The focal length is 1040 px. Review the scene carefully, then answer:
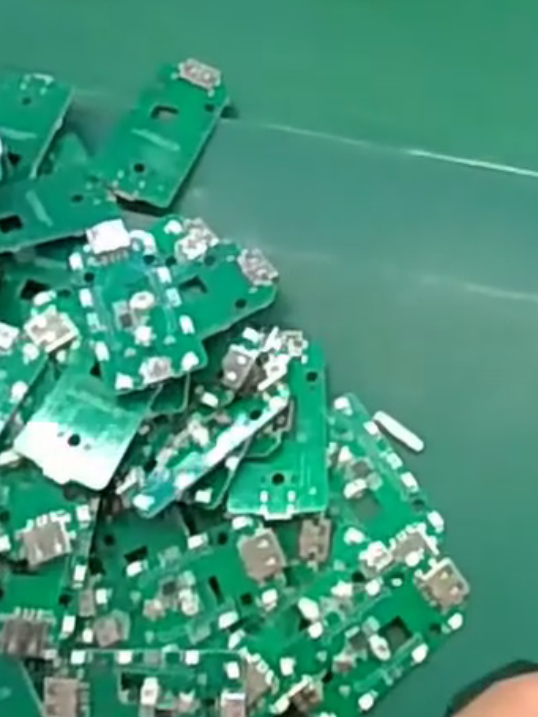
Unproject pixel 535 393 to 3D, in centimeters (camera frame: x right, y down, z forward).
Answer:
(9.4, 1.2, 36.3)

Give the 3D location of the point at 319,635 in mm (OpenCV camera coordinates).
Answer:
(17, 87, 337)

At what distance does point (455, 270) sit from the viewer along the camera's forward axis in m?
0.382

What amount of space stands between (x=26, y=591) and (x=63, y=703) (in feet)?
0.122

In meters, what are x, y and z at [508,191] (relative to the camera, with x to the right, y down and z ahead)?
(0.091, -0.063, 0.385)

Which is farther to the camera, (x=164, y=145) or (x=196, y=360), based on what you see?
(x=164, y=145)

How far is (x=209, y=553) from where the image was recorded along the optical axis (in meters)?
0.346

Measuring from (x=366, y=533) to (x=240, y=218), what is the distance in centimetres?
12.5

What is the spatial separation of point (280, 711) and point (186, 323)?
12.6cm

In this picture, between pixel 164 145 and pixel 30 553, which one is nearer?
pixel 30 553

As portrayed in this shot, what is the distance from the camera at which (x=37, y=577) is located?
13.74 inches

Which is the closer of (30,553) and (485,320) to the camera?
(30,553)

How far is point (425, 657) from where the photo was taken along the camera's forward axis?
0.340 m

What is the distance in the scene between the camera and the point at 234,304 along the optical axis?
354 millimetres

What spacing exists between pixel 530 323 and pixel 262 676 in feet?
0.495

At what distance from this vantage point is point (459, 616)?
0.343m

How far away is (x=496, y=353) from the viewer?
1.210ft

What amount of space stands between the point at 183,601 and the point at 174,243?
4.72 inches

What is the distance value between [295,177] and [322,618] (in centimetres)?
16.3

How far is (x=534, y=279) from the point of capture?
37.5cm

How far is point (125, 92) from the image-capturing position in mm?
401
